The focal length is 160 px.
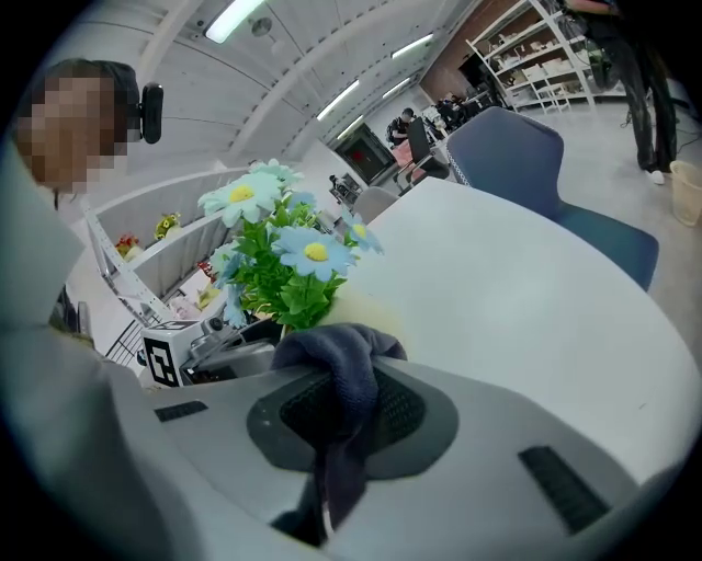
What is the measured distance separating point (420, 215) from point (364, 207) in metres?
0.883

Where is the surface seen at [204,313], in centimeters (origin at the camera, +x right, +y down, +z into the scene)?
(-67.9, 17.8, 58.0)

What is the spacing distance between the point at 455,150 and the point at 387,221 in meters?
0.265

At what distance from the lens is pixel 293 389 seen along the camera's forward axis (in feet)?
0.218

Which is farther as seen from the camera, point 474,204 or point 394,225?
point 394,225

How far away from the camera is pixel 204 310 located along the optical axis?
0.590 m

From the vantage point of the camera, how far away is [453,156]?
0.331 metres

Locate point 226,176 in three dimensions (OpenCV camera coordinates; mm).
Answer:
(-1238, -932, 1209)

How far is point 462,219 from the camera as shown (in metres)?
0.202

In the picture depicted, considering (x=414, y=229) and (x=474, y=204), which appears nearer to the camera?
(x=474, y=204)

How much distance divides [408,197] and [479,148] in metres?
0.240

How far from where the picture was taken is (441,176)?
1332 millimetres

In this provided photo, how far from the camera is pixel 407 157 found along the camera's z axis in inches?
105.98

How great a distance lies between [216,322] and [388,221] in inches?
15.56

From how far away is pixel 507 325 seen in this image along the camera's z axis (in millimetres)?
93

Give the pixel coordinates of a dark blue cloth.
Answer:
(341, 374)

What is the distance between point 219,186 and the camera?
1244 millimetres
